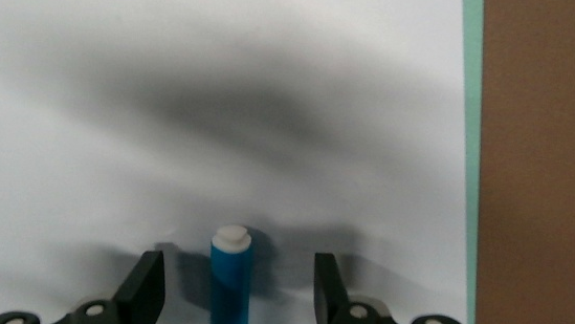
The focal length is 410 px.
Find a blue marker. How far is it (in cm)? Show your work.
Position in the image: (229, 314)
Opposite edges: (211, 300), (249, 301)
Span in pixels = sqrt((249 - 211)^2 + (301 - 300)^2) = 38 px
Actual span: about 1.5 cm
Distance from the camera = focal length * actual span / span in pixels = 410 * 1.5 / 38 = 16.2 cm
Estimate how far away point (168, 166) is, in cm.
15.6
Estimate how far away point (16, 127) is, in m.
0.153
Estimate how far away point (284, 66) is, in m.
0.149
